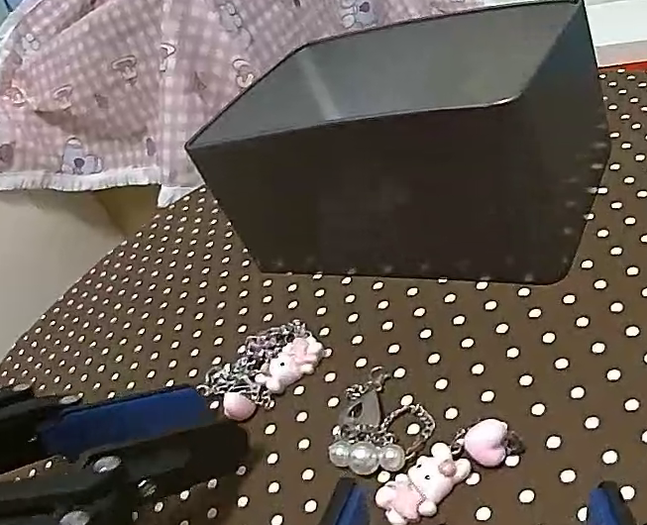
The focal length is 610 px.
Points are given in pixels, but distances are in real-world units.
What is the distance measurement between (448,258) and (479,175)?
0.132 ft

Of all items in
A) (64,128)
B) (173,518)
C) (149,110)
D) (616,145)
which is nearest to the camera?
(173,518)

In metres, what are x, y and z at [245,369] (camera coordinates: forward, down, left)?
(0.226, 0.039, 0.030)

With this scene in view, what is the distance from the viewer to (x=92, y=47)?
2.847 feet

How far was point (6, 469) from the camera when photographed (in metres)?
0.18

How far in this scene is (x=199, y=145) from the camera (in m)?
0.24

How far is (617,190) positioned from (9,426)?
234 millimetres

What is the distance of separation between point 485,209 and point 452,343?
1.75 inches

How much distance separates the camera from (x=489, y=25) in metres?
0.22

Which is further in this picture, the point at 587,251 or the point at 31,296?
the point at 31,296

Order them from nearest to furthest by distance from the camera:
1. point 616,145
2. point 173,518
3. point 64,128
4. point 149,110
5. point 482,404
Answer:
1. point 482,404
2. point 173,518
3. point 616,145
4. point 149,110
5. point 64,128

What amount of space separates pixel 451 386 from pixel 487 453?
0.03 metres

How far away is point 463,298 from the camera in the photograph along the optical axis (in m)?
0.21

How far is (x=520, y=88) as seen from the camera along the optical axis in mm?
161

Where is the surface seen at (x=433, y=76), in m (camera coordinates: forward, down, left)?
(0.191, -0.061, -0.033)

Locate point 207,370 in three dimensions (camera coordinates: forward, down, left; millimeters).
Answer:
(241, 42, 47)

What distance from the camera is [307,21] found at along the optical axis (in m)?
0.95

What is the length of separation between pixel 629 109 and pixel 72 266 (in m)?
1.01

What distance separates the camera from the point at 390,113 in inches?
7.06

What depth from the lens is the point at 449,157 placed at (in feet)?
0.59

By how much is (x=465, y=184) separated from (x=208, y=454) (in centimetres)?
11.3

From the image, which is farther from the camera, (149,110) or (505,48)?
(149,110)

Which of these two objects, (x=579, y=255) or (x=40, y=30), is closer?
(x=579, y=255)
